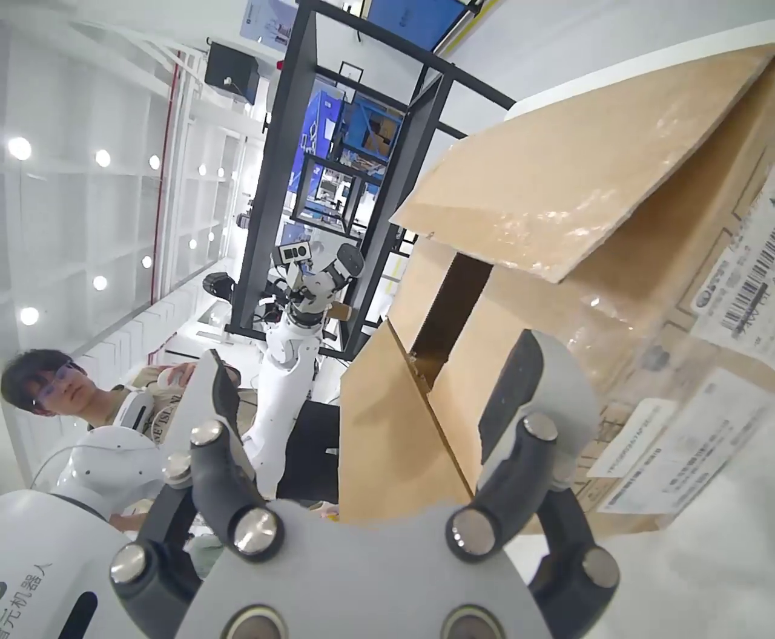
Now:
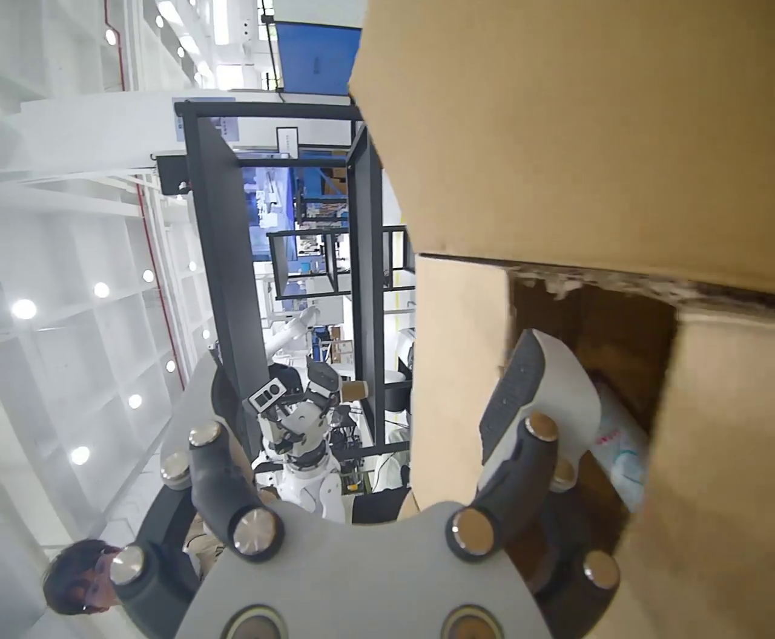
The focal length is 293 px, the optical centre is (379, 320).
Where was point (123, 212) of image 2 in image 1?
[152, 87]
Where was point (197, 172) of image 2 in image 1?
[291, 58]
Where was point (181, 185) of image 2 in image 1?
[227, 80]
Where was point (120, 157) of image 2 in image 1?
[178, 31]
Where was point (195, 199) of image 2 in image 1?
[281, 79]
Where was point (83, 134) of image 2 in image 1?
out of view
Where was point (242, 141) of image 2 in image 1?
hidden
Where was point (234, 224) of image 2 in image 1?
[296, 118]
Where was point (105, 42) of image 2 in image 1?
out of view
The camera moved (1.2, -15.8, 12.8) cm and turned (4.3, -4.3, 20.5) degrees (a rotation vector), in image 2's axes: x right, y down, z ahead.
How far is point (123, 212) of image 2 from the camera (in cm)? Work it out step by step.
Same point in image 1: (152, 87)
Lens distortion: too large to triangulate
Depth by eye ~ 395.1 cm
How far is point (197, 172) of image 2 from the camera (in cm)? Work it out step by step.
Same point in image 1: (291, 58)
Lens distortion: too large to triangulate
Depth by eye ~ 51.8 cm
